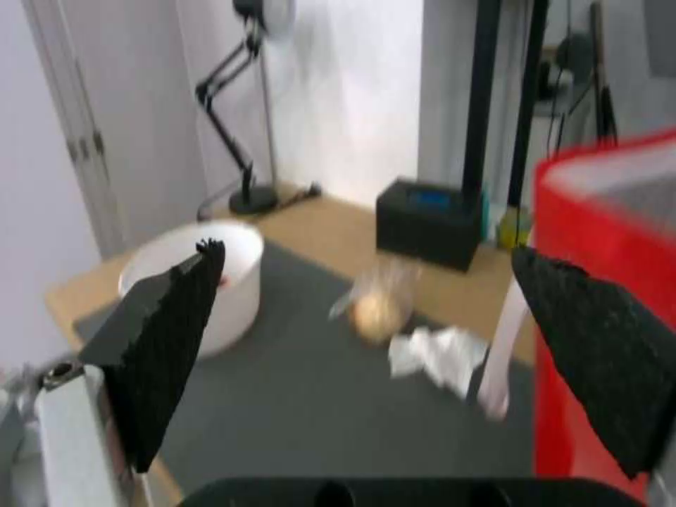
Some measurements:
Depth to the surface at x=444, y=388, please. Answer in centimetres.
~47.0 centimetres
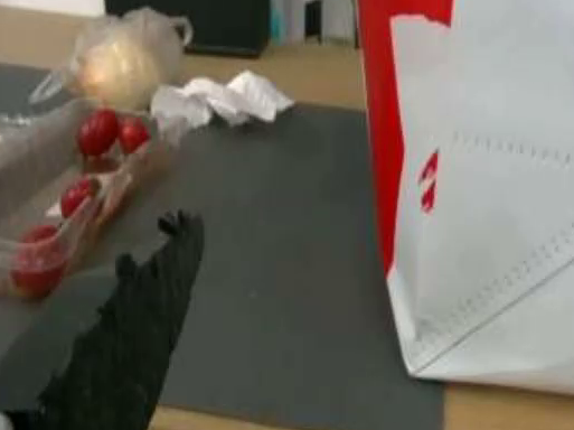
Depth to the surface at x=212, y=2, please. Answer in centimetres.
~76.2 centimetres
